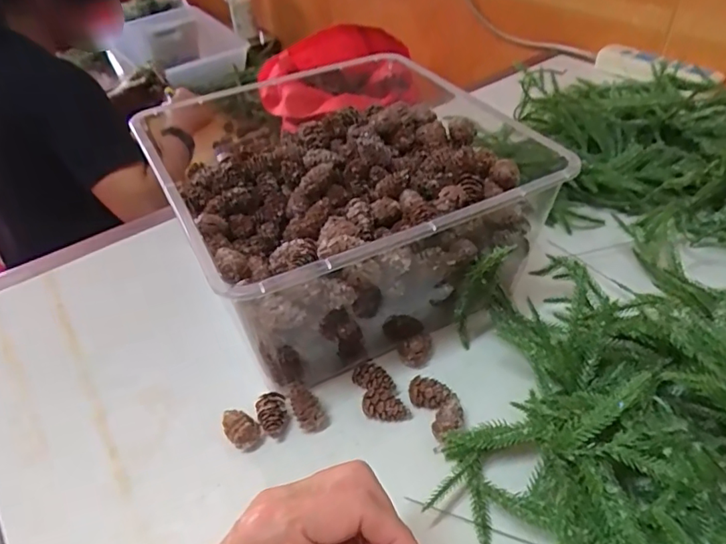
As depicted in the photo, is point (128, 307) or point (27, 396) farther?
point (128, 307)

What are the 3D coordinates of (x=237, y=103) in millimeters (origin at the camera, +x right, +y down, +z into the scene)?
(-278, -374, 1186)

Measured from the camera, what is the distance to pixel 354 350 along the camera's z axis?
1.433 ft

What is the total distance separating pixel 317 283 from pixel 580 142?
1.491ft

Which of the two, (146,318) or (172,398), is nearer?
(172,398)

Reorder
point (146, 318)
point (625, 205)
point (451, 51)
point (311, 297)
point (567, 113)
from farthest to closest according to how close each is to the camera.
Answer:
point (451, 51), point (567, 113), point (625, 205), point (146, 318), point (311, 297)

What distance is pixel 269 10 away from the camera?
1705 mm

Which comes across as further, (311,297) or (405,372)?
(405,372)

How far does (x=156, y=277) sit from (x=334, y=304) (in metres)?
0.251

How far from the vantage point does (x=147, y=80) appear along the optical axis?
3.318ft

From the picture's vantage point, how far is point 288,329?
375 millimetres

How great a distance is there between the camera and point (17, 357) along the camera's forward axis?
0.476 m

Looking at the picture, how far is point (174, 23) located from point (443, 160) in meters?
1.218

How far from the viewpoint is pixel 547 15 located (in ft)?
3.456

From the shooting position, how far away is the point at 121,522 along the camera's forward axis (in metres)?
0.361

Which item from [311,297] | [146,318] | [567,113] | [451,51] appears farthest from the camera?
[451,51]

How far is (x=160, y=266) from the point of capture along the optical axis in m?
0.548

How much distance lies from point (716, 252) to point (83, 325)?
24.42 inches

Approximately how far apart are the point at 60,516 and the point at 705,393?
0.443 m

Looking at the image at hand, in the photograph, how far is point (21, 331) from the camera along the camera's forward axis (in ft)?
1.620

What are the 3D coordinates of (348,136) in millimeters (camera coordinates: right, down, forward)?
(-14, -129, 506)

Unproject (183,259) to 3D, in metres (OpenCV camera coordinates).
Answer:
(-0.186, -0.013, 0.552)

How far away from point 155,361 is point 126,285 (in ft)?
0.356
